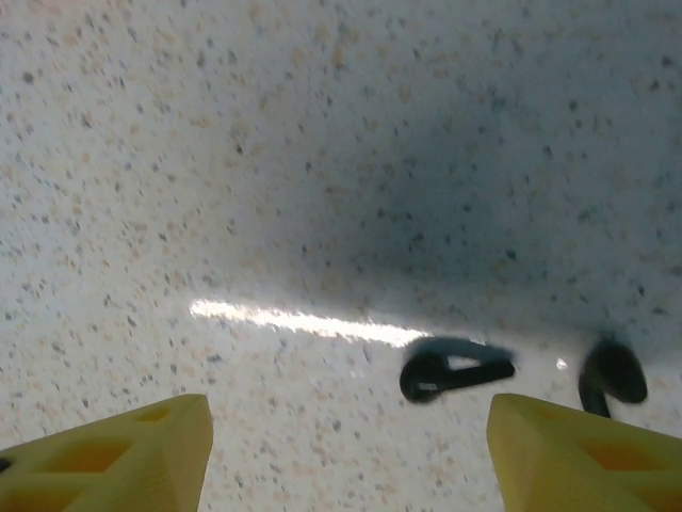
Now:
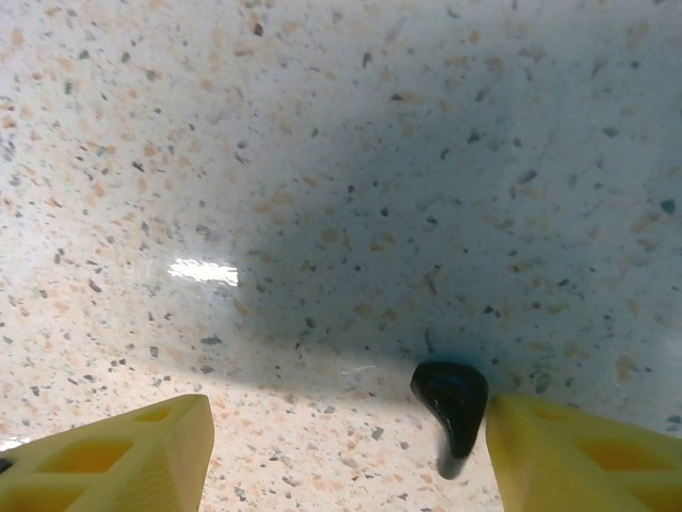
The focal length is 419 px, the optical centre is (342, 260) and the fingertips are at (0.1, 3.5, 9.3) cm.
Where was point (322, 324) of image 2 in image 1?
[292, 344]
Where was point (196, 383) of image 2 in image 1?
[204, 392]
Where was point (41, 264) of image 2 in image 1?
[94, 306]
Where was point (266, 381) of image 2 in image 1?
[255, 388]
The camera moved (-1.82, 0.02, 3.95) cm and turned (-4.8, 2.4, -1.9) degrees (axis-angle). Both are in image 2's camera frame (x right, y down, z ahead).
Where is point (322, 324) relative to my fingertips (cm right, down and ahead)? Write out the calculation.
Same point in image 1: (292, 344)
Lens distortion: small
With the camera's turn undone = (292, 344) rotated by (4.8, -2.4, 1.9) degrees = (273, 306)
Shift in x = 273 - 322 = -49 px
Pixels from centre = 273 - 342 = -69 px
Depth = (focal length · move right - pixels from centre · move ahead) / shift = (419 · (-1.82) - (-69) · 3.95) / (-49) = (-762.58 - (-272.55)) / (-49) = -490.03 / (-49) = 10.0 cm
Right of the camera = (x - centre x) · depth / focal length = (322 - 342) · 10.0 / 419 = -0.5 cm
Down from the camera = (y - centre y) · depth / focal length = (324 - 260) · 10.0 / 419 = 1.5 cm
Offset = (right, down, depth) - fingertips = (-0.5, 1.5, 10.0) - (0.1, 3.5, 9.3) = (-0.6, -2.0, 0.7) cm
Between the fingers? maybe
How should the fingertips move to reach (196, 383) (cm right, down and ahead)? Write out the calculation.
Same point in image 1: (204, 392)
Lens distortion: small
With the camera's turn undone = (204, 392) rotated by (4.8, -2.4, 1.9) degrees = (184, 351)
Shift in y = 351 - 383 = -32 px
Pixels from centre = 351 - 260 = 91 px
Depth = (focal length · move down - pixels from centre · move ahead) / shift = (419 · 0.02 - 91 · 3.95) / (-32) = (8.38 - 359.45) / (-32) = -351.07 / (-32) = 11.0 cm
Right of the camera = (x - centre x) · depth / focal length = (196 - 342) · 11.0 / 419 = -3.8 cm
Down from the camera = (y - centre y) · depth / focal length = (383 - 260) · 11.0 / 419 = 3.2 cm
Offset = (right, down, depth) - fingertips = (-3.8, 3.2, 11.0) - (0.1, 3.5, 9.3) = (-3.9, -0.3, 1.7) cm
Between the fingers? no
